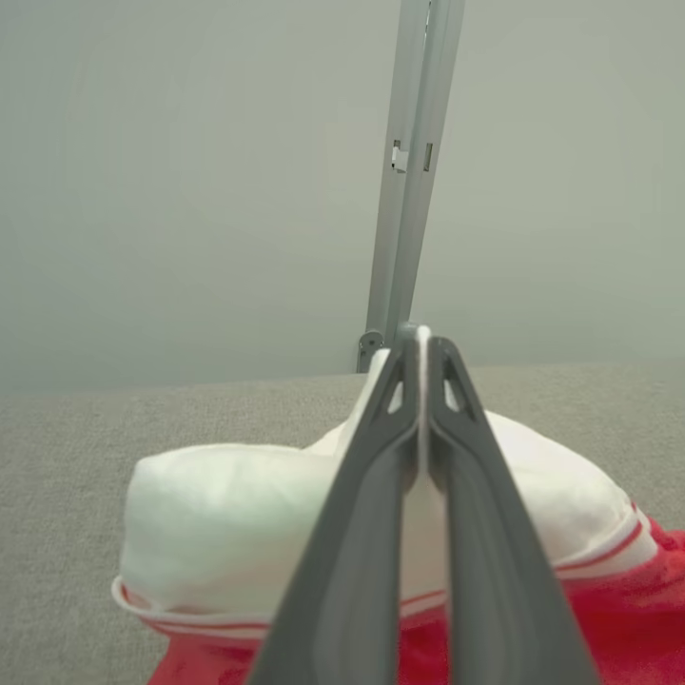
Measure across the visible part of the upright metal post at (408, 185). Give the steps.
Actual span ≈ 6.9 cm
Endpoints: (381, 182), (432, 189)
Span in pixels = √((432 - 381)² + (189 - 182)²) = 51 px
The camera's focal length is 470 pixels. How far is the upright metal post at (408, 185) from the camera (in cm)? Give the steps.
Distance from the camera = focal length · actual span / span in pixels = 470 · 6.9 / 51 = 63.6 cm
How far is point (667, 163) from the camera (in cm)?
69.3
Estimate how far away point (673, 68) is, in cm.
62.3
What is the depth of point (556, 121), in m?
0.613
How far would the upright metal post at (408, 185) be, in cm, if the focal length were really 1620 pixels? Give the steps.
Distance from the camera = focal length · actual span / span in pixels = 1620 · 6.9 / 51 = 219.2 cm
